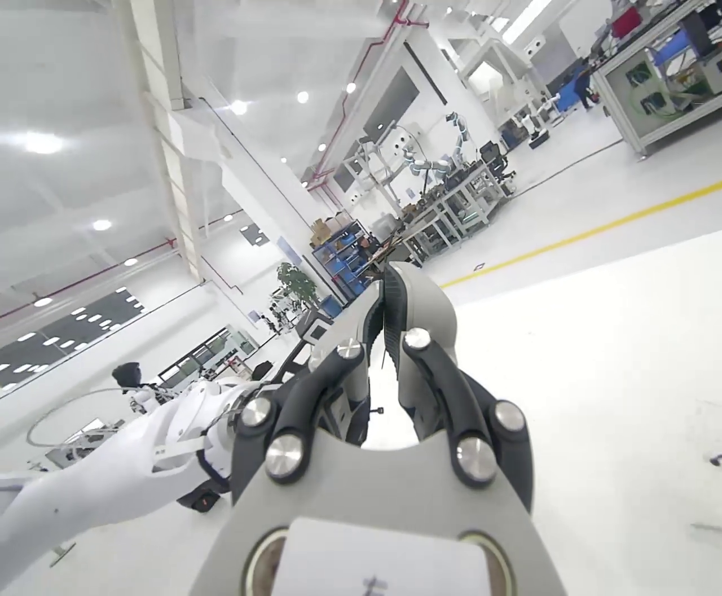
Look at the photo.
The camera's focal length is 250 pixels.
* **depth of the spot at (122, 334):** 5.62 m
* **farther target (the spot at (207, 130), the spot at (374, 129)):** The spot at (374, 129)
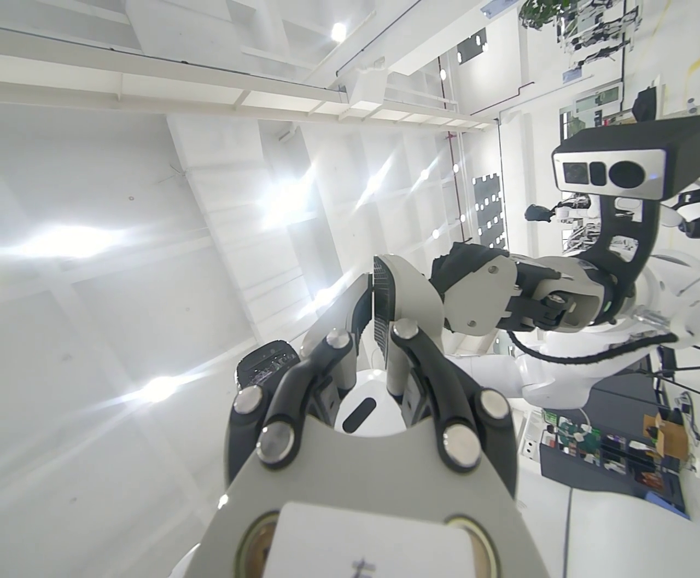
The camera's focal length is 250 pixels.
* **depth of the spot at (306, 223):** 3.39 m
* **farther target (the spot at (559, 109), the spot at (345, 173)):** The spot at (559, 109)
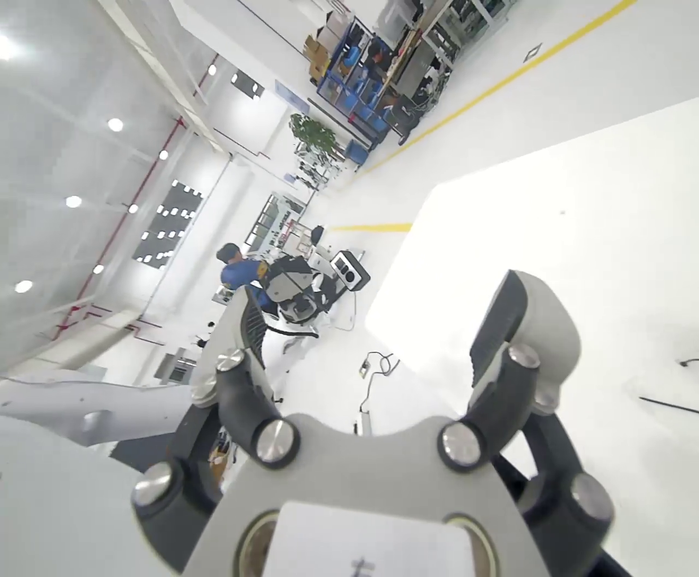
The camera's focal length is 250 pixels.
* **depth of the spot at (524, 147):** 1.70 m
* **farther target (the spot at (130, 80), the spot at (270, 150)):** The spot at (270, 150)
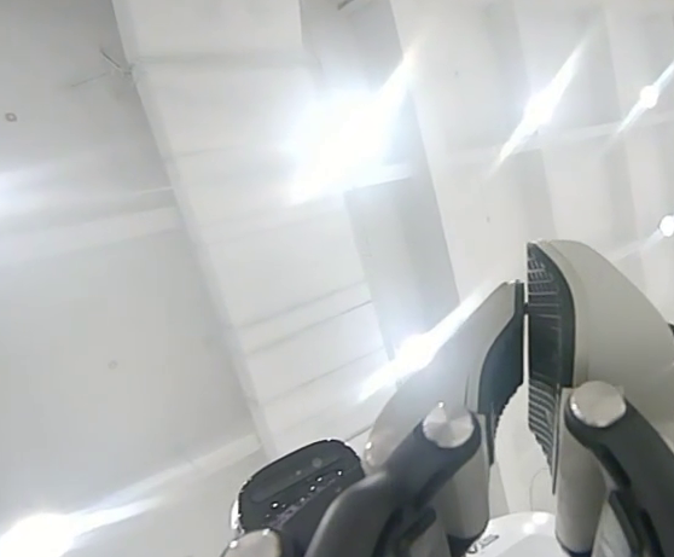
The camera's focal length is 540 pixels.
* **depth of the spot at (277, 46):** 3.05 m
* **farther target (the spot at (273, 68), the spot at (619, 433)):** The spot at (273, 68)
